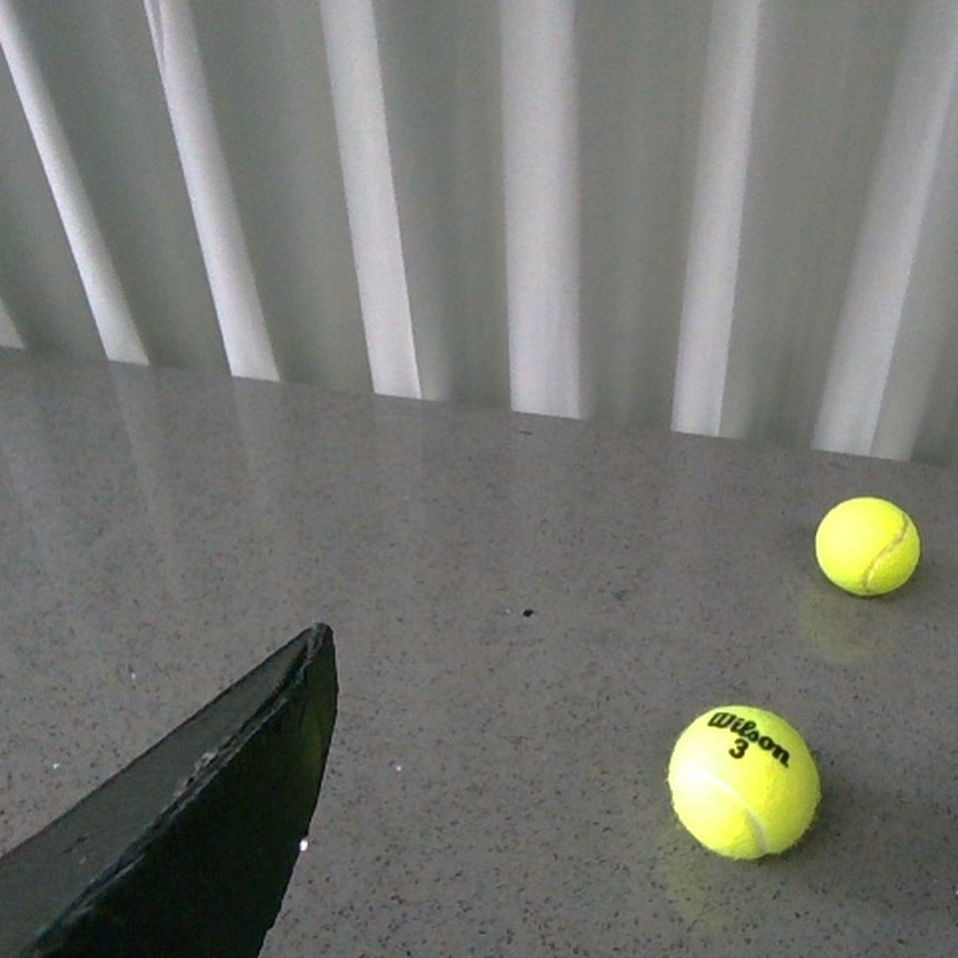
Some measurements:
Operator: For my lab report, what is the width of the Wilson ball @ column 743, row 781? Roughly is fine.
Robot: ~3 inches
